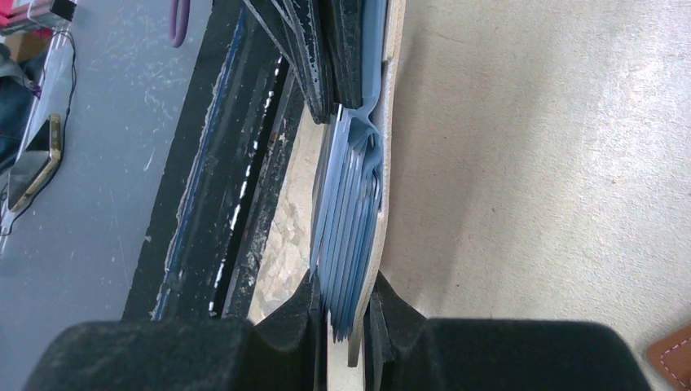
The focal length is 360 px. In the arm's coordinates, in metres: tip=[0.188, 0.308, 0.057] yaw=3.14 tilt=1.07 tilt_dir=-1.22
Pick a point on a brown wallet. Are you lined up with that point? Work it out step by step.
Brown wallet: at (670, 350)
Spot straight below the gripper: (398, 285)
Gap right in the picture ≈ 0.106 m
Gap up in the picture ≈ -0.023 m
Picture right, in the arm's axes = (cos(yaw), sin(yaw)) = (cos(3.14), sin(3.14)) = (-1.000, 0.002)
Picture up, in the arm's axes = (-sin(yaw), cos(yaw)) = (-0.002, -1.000)
Move = gap right * picture right + gap up * picture up = 0.106 * (-1.000, 0.002) + (-0.023) * (-0.002, -1.000) = (-0.106, 0.023) m
New position = tip + move = (0.188, 0.308) + (-0.106, 0.023) = (0.082, 0.331) m
Length of the move = sqrt((-0.106)^2 + 0.023^2) = 0.108 m
Lined up (within 0.02 m)? 0.108 >= 0.02, so no
